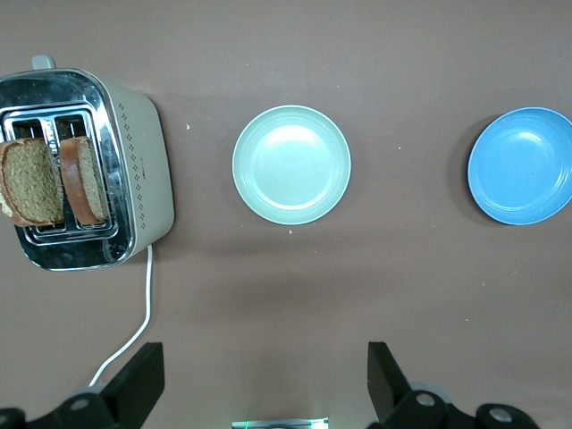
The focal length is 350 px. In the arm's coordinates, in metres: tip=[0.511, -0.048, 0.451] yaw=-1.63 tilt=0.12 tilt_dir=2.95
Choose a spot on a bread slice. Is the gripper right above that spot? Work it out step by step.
Bread slice: pixel (30, 183)
Going straight down, the gripper lands at: (287, 199)
Error right in the picture: about -0.304 m
Error up in the picture: about 0.054 m
Picture right, in the arm's axes = (cos(yaw), sin(yaw)) = (cos(-1.63), sin(-1.63)) = (-0.059, -0.998)
Picture up, in the arm's axes = (-sin(yaw), cos(yaw)) = (0.998, -0.059)
Move = error right * picture right + error up * picture up = -0.304 * (-0.059, -0.998) + 0.054 * (0.998, -0.059) = (0.072, 0.300) m
New position = tip + move = (0.511, -0.048) + (0.072, 0.300) = (0.583, 0.252) m
Distance to move = sqrt(0.072^2 + 0.300^2) = 0.309 m
Lined up (within 0.02 m)? 0.309 >= 0.02, so no
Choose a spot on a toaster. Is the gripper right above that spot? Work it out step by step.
Toaster: pixel (52, 103)
Going straight down, the gripper lands at: (287, 199)
Error right in the picture: about -0.274 m
Error up in the picture: about 0.148 m
Picture right, in the arm's axes = (cos(yaw), sin(yaw)) = (cos(-1.63), sin(-1.63)) = (-0.059, -0.998)
Picture up, in the arm's axes = (-sin(yaw), cos(yaw)) = (0.998, -0.059)
Move = error right * picture right + error up * picture up = -0.274 * (-0.059, -0.998) + 0.148 * (0.998, -0.059) = (0.164, 0.265) m
New position = tip + move = (0.511, -0.048) + (0.164, 0.265) = (0.675, 0.217) m
Distance to move = sqrt(0.164^2 + 0.265^2) = 0.312 m
Lined up (within 0.02 m)? 0.312 >= 0.02, so no
